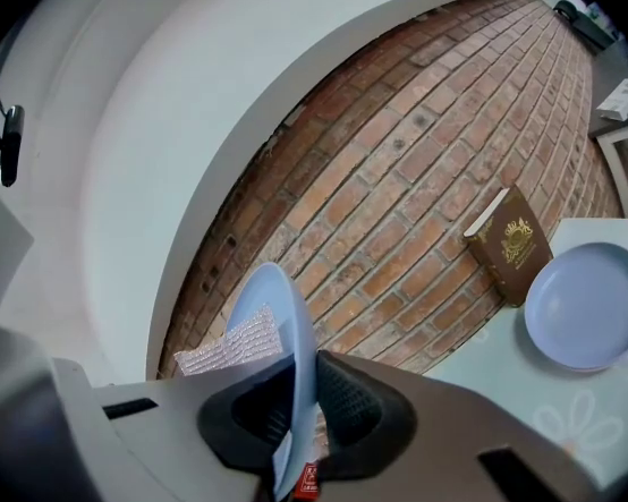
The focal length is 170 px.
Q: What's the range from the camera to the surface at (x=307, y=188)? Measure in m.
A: 0.374
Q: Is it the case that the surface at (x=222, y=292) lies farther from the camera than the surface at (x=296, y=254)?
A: yes
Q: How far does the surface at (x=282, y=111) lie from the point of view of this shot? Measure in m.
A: 0.308
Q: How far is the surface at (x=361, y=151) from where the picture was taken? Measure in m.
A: 0.337
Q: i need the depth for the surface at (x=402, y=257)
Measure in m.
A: 0.334
